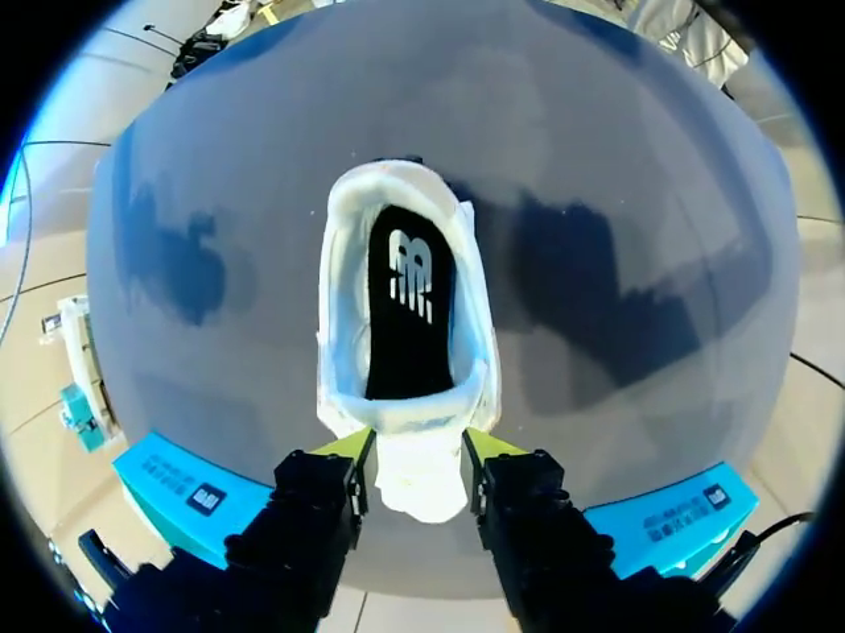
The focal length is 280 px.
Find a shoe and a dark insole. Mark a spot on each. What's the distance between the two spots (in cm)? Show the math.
Shoe: pixel (405, 336), depth ≈ 19.0 cm
Dark insole: pixel (409, 260), depth ≈ 17.4 cm
Offset across the image ≈ 4.9 cm
Depth offset = 19.0 - 17.4 = 1.6 cm
Straight-line distance = √(offset across the image² + depth offset²) = √(4.9² + 1.6²) = 5.2 cm
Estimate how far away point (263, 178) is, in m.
0.21
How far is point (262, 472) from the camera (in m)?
0.30
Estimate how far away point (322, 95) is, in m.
0.19
